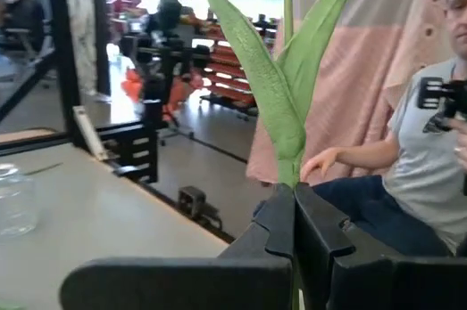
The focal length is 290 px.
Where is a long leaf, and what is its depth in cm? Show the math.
Pixel: (266, 78)
Opposite edges: (250, 88), (283, 74)
Size in the image = √((283 − 250)² + (88 − 74)²) = 36 px
Physical size ≈ 1.4 cm
Depth = focal length × physical size ÷ size in the image = 290 × 1.4 ÷ 36 = 11.3 cm
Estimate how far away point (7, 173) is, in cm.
41.0
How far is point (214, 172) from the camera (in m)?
2.437
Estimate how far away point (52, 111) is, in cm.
313.5
